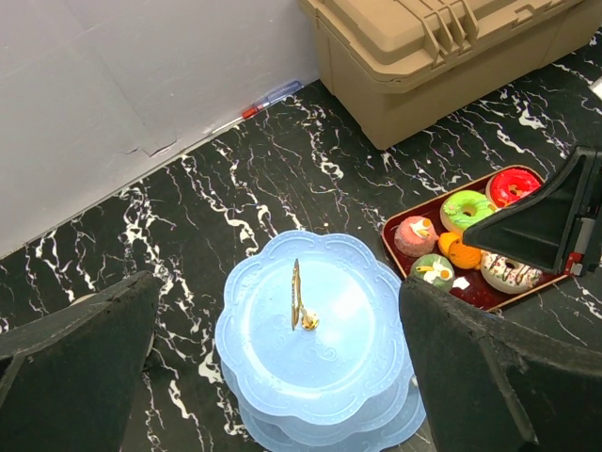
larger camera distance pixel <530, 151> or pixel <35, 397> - Pixel <530, 151>
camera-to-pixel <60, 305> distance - 23.5in
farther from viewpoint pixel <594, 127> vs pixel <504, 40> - Pixel <594, 127>
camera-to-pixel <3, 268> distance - 25.1in
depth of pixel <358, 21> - 19.3in
